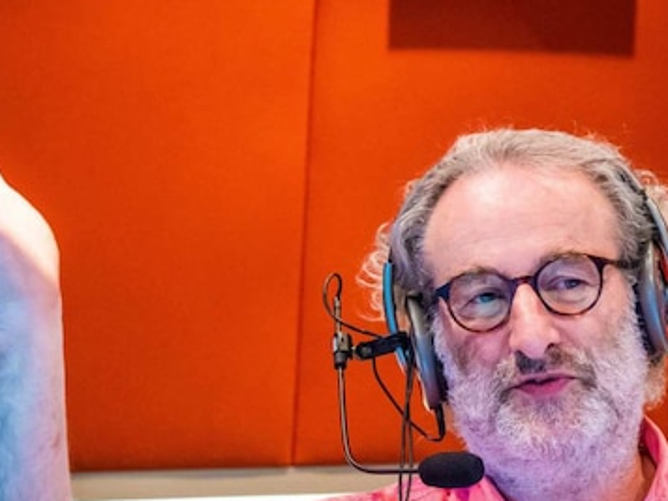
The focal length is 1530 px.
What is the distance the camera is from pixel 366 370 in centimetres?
275

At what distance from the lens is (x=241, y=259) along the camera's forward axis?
2665 millimetres

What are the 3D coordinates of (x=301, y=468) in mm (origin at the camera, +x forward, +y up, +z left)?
(2764, -389, 58)

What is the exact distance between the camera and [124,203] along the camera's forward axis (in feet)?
8.52

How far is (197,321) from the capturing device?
2.67 m

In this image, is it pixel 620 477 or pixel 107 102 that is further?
pixel 107 102

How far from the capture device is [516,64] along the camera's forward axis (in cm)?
275

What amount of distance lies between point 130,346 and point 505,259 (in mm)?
1085

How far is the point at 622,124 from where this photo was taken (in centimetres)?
280

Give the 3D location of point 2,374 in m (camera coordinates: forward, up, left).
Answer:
(1.32, -0.10, 0.28)

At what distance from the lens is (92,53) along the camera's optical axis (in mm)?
2545

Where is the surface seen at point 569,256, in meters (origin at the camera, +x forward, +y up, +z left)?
(1.70, -0.01, -0.26)

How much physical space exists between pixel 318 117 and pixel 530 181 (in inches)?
38.3

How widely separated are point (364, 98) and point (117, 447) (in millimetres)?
740

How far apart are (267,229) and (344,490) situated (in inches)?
18.9

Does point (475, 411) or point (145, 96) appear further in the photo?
point (145, 96)

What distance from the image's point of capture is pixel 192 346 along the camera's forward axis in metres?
2.67

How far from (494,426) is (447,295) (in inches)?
6.3

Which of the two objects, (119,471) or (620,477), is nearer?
(620,477)

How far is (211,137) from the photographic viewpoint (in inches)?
103

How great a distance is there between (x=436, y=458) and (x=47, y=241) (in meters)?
0.45
